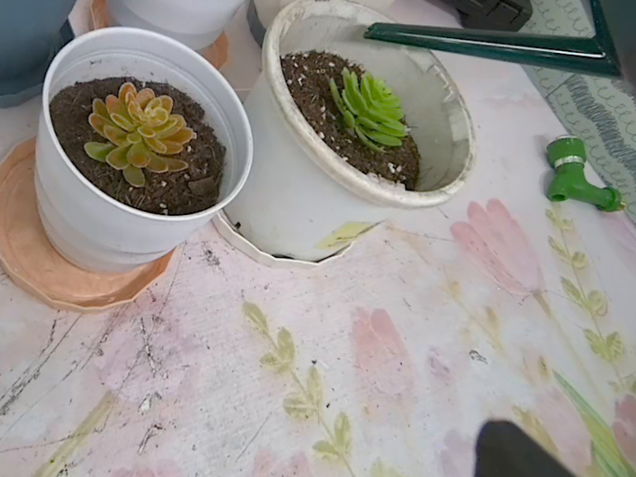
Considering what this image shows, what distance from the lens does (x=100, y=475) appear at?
335 millimetres

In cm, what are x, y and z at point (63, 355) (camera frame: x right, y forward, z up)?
(-16.3, 34.6, -6.9)

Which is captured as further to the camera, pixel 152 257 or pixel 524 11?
pixel 524 11

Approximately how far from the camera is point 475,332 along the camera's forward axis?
550 millimetres

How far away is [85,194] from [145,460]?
6.61 inches

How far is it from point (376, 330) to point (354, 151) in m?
0.15

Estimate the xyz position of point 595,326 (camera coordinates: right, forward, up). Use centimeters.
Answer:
(26.9, 64.7, -7.4)

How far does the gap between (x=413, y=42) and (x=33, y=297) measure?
318 mm

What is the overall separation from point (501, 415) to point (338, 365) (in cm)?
15.4

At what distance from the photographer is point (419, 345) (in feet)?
1.67

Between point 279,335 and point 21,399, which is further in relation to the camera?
point 279,335

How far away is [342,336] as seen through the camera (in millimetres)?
471

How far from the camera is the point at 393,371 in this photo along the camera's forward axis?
483 mm

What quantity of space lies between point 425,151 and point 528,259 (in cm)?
24.3

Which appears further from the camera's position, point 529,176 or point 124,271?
point 529,176

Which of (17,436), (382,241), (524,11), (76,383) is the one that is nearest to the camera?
(17,436)

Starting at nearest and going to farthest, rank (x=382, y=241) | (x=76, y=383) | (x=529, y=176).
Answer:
(x=76, y=383) → (x=382, y=241) → (x=529, y=176)

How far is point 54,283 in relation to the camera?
352 millimetres

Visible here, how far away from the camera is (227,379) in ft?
1.32

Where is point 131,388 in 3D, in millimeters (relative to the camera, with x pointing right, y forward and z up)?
(-122, 362, -89)

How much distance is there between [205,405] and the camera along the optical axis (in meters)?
0.39

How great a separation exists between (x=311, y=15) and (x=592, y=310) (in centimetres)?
43.5

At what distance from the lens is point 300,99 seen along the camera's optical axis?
39.7cm
